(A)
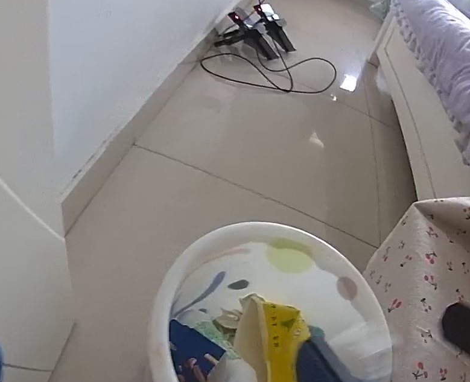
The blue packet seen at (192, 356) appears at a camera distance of 26.7 centimeters.
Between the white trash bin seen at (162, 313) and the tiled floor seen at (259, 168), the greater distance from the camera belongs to the tiled floor.
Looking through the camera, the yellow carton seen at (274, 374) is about 29.1 centimeters away.
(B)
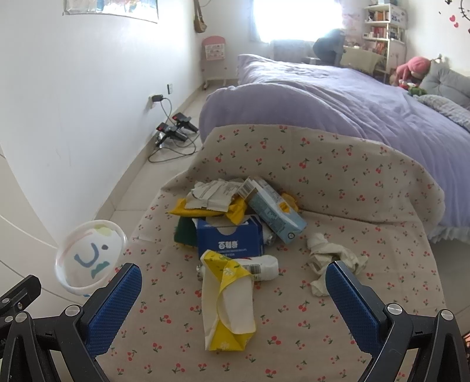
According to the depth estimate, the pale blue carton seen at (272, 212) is 30.6 centimeters from the camera.
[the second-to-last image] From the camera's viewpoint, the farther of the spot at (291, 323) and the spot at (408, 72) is the spot at (408, 72).
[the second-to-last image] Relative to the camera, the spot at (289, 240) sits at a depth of 29.3 centimeters.
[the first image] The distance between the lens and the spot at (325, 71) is 135.2 centimeters.
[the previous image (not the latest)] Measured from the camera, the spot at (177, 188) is 70.2 centimeters away.
